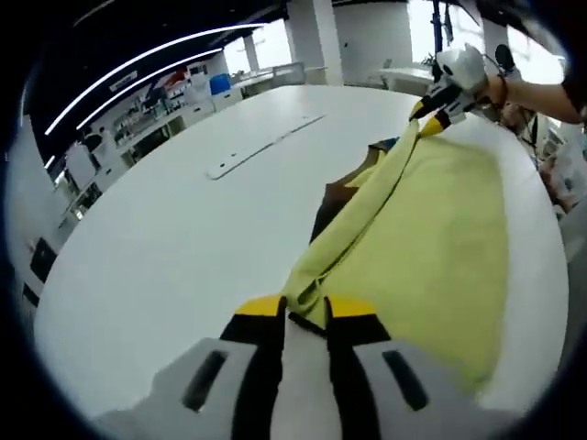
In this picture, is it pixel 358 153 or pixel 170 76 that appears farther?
pixel 170 76

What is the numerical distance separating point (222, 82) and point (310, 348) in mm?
2662

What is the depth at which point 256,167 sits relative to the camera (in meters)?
0.292

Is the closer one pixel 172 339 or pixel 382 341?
pixel 382 341

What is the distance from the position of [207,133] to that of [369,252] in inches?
22.64

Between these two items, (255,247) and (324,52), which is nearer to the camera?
(255,247)

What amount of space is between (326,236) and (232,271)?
0.301 feet

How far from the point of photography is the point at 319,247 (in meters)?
0.151

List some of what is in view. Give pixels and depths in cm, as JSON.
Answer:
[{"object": "white counter", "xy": [174, 238], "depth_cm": 21.0}, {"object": "long white strip", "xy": [261, 147], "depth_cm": 34.0}, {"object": "dark template", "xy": [332, 200], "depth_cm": 20.3}, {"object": "pale yellow garment", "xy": [440, 229], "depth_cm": 15.5}]

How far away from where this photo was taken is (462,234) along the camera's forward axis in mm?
146

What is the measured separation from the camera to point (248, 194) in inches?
9.60

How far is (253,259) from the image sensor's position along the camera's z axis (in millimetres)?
173

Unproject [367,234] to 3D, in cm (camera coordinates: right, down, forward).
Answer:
(5.8, 1.7, 16.6)

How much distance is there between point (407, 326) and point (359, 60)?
17.571 feet

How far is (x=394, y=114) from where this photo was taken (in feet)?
1.296

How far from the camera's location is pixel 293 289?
129 millimetres

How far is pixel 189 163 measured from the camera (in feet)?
1.212

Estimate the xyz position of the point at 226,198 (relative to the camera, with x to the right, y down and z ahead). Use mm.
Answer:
(-103, -23, 248)
